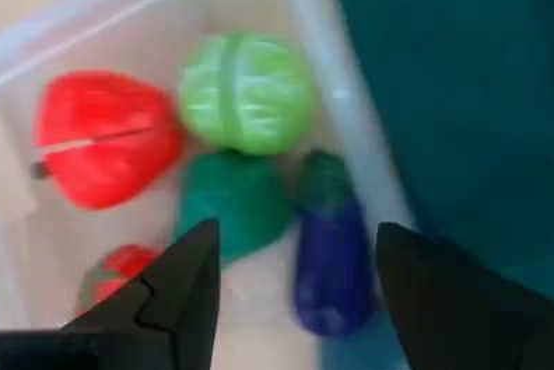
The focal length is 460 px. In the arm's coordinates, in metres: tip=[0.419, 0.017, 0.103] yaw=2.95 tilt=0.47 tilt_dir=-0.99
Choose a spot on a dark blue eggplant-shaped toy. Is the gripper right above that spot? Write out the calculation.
Dark blue eggplant-shaped toy: pixel (332, 264)
Spot straight below the gripper: (339, 209)
Offset right in the picture ~ -0.003 m
Offset up in the picture ~ -0.022 m
Picture right, in the arm's axes = (cos(yaw), sin(yaw)) = (cos(2.95), sin(2.95)) = (-0.982, 0.190)
Picture up, in the arm's axes = (-sin(yaw), cos(yaw)) = (-0.190, -0.982)
Move = offset right * picture right + offset up * picture up = -0.003 * (-0.982, 0.190) + (-0.022) * (-0.190, -0.982) = (0.007, 0.021) m
Target = tip + move = (0.419, 0.017) + (0.007, 0.021) = (0.426, 0.038) m
Distance to move = sqrt(0.007**2 + 0.021**2) = 0.022 m
Lined up (within 0.02 m)? 0.022 >= 0.02, so no
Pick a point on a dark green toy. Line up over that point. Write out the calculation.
Dark green toy: pixel (232, 194)
Spot straight below the gripper: (339, 209)
Offset right in the picture ~ -0.039 m
Offset up in the picture ~ 0.005 m
Picture right, in the arm's axes = (cos(yaw), sin(yaw)) = (cos(2.95), sin(2.95)) = (-0.982, 0.190)
Picture up, in the arm's axes = (-sin(yaw), cos(yaw)) = (-0.190, -0.982)
Move = offset right * picture right + offset up * picture up = -0.039 * (-0.982, 0.190) + 0.005 * (-0.190, -0.982) = (0.037, -0.012) m
Target = tip + move = (0.419, 0.017) + (0.037, -0.012) = (0.456, 0.005) m
Distance to move = sqrt(0.037**2 + (-0.012)**2) = 0.039 m
Already lined up (within 0.02 m)? 0.039 >= 0.02, so no
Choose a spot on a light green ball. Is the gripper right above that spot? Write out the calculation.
Light green ball: pixel (244, 93)
Spot straight below the gripper: (339, 209)
Offset right in the picture ~ -0.032 m
Offset up in the picture ~ 0.043 m
Picture right, in the arm's axes = (cos(yaw), sin(yaw)) = (cos(2.95), sin(2.95)) = (-0.982, 0.190)
Picture up, in the arm's axes = (-sin(yaw), cos(yaw)) = (-0.190, -0.982)
Move = offset right * picture right + offset up * picture up = -0.032 * (-0.982, 0.190) + 0.043 * (-0.190, -0.982) = (0.023, -0.048) m
Target = tip + move = (0.419, 0.017) + (0.023, -0.048) = (0.442, -0.031) m
Distance to move = sqrt(0.023**2 + (-0.048)**2) = 0.053 m
Lined up (within 0.02 m)? 0.053 >= 0.02, so no
